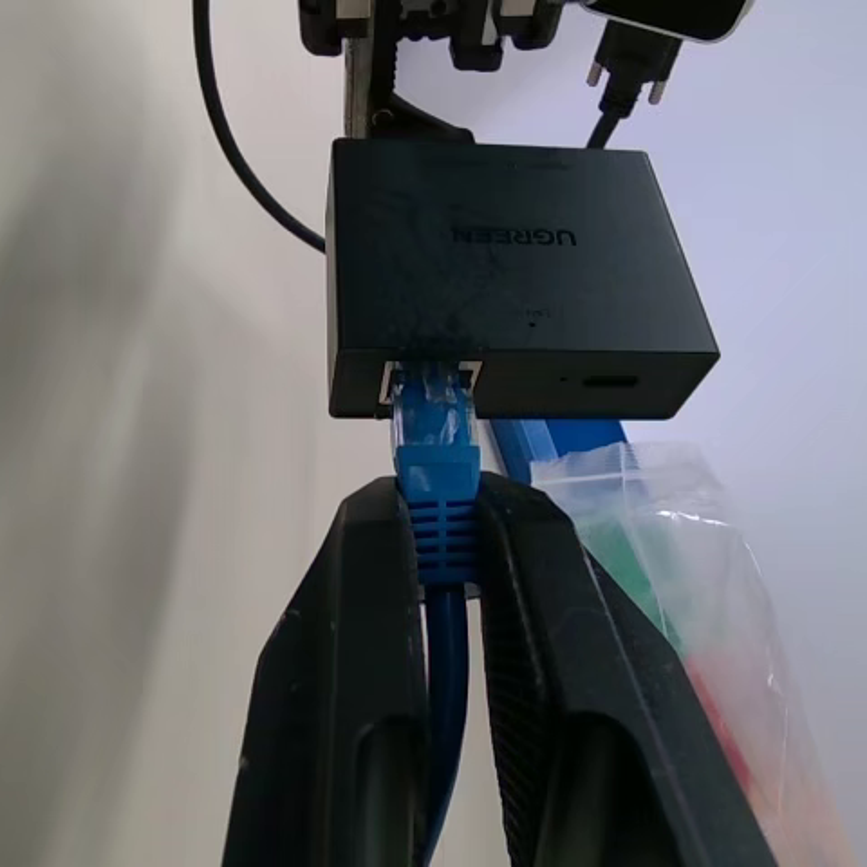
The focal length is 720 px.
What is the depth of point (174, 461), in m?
0.232
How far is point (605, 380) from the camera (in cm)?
11.9
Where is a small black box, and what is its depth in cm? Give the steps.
Pixel: (528, 266)
Opposite edges: (328, 277), (691, 282)
Span in the image = √((691 - 328)² + (282 - 277)²) = 363 px
Actual span ≈ 6.2 cm
Depth = focal length · actual span / span in the image = 720 · 6.2 / 363 = 12.3 cm
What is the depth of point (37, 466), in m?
0.186
